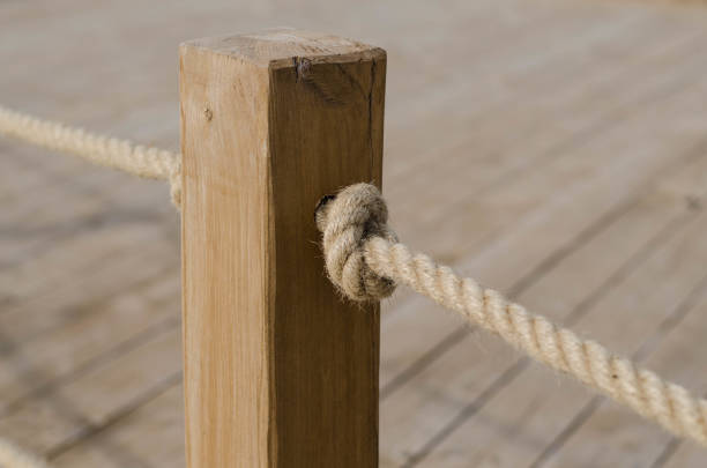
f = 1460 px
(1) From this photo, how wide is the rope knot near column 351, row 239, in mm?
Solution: 45
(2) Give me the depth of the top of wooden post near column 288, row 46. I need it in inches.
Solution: 35.6
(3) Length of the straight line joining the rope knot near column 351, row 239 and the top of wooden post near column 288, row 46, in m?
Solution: 0.126
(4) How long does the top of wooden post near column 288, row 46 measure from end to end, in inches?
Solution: 4.9
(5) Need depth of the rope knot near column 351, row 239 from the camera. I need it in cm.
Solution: 90.2
